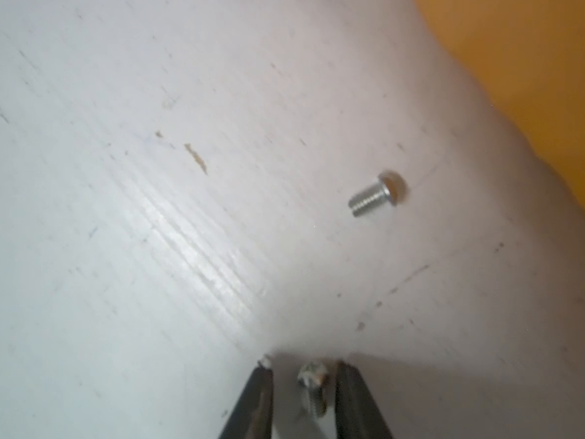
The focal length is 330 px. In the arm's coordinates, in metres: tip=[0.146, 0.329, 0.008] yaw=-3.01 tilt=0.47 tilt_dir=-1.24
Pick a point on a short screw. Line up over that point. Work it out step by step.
Short screw: pixel (310, 379)
Going straight down, the gripper lands at: (298, 384)
Offset right in the picture ≈ 0.004 m
Offset up in the picture ≈ 0.001 m
Picture right, in the arm's axes = (cos(yaw), sin(yaw)) = (cos(-3.01), sin(-3.01)) = (-0.991, -0.131)
Picture up, in the arm's axes = (-sin(yaw), cos(yaw)) = (0.131, -0.991)
Move = offset right × picture right + offset up × picture up = 0.004 × (-0.991, -0.131) + 0.001 × (0.131, -0.991) = (-0.004, -0.002) m
Goal = tip + move = (0.146, 0.329) + (-0.004, -0.002) = (0.142, 0.327) m
Distance to move = √((-0.004)² + (-0.002)²) = 0.004 m
Lined up before moving (within 0.02 m)? 0.004 < 0.02, so yes
